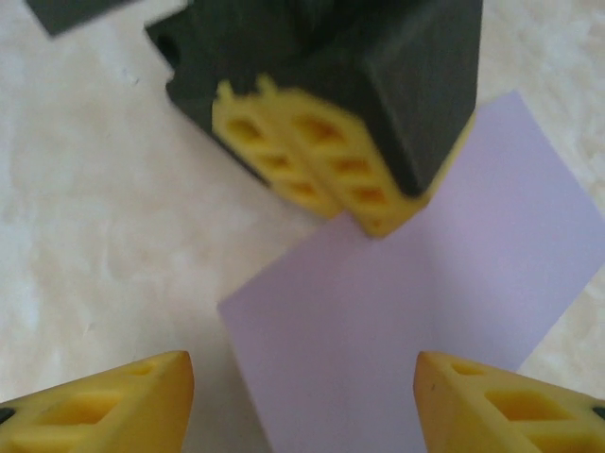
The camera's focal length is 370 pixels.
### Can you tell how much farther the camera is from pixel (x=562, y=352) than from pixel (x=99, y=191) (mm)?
33 millimetres

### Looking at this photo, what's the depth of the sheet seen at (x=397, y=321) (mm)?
141 millimetres

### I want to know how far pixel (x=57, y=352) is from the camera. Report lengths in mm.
109 millimetres

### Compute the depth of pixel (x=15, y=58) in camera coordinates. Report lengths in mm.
134 millimetres

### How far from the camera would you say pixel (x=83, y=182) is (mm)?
127 millimetres

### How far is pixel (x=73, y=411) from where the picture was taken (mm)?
70 millimetres

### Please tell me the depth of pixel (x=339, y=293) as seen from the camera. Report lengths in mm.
137 millimetres

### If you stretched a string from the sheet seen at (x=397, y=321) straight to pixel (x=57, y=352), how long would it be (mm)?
113 millimetres

